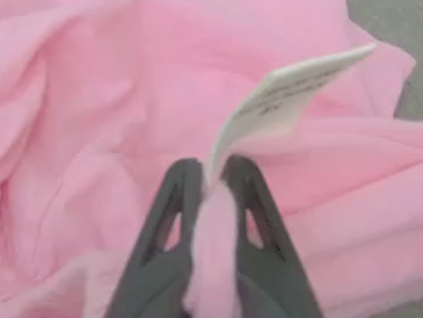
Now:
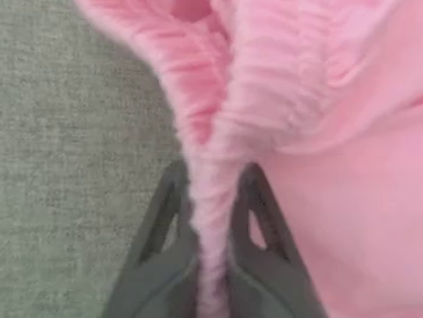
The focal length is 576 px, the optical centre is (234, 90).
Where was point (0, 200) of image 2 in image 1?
out of view
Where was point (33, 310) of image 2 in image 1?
out of view
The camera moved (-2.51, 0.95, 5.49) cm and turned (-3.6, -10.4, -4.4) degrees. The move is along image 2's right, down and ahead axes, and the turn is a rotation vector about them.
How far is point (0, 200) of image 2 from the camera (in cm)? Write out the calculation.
In image 1: out of view, so can't triangulate
Estimated depth ≈ 13.9 cm
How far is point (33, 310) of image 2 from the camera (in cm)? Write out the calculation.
In image 1: out of view, so can't triangulate
Estimated depth ≈ 13.2 cm
